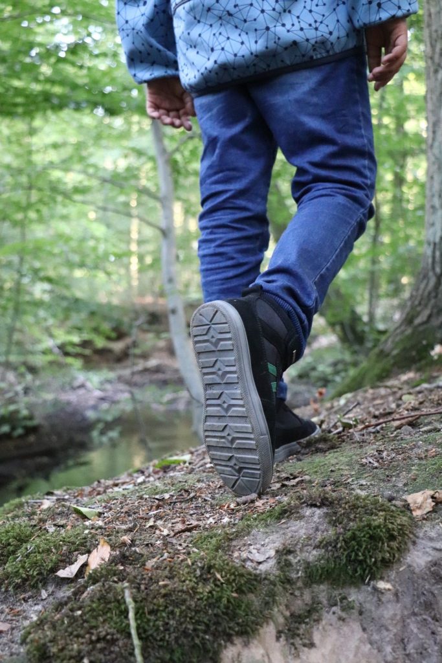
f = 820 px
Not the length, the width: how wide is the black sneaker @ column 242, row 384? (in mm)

90 mm

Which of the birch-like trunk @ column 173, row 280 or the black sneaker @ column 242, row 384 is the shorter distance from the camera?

the black sneaker

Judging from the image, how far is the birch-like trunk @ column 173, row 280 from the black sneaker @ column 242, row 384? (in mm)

2135 mm

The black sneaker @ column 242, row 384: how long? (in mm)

256 mm

